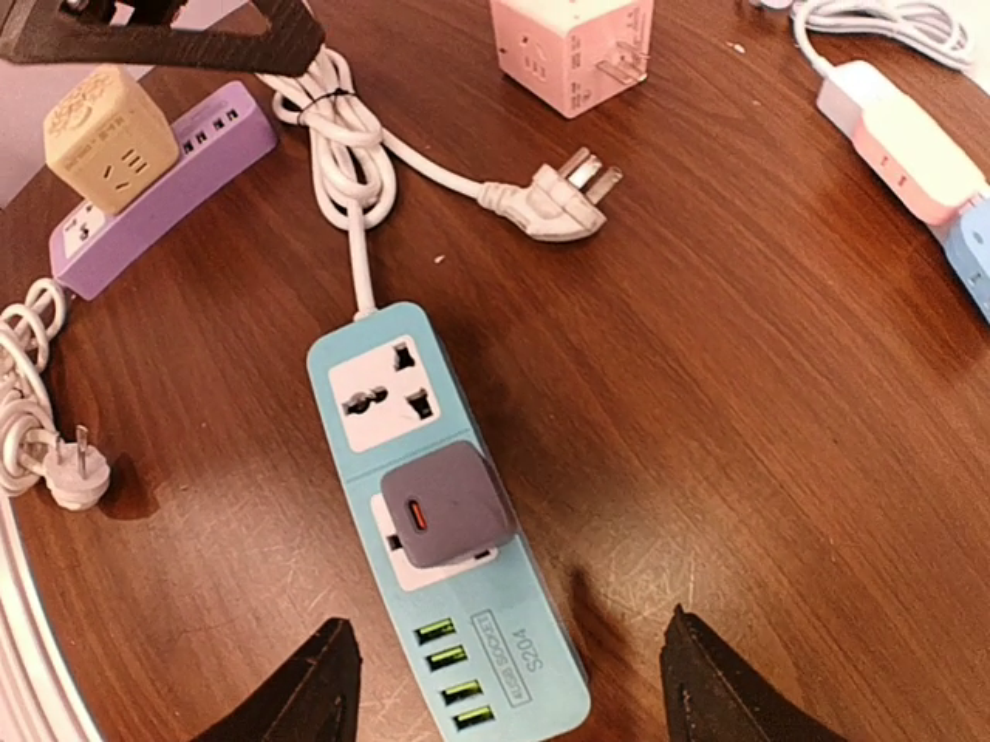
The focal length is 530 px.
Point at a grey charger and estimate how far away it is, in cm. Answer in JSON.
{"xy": [444, 498], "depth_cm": 13.0}
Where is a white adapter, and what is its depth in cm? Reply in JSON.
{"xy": [576, 53], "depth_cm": 21.3}
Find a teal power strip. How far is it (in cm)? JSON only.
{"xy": [483, 634], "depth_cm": 14.8}
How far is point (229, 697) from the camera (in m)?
0.171
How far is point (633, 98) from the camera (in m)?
0.255
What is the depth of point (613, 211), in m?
0.230
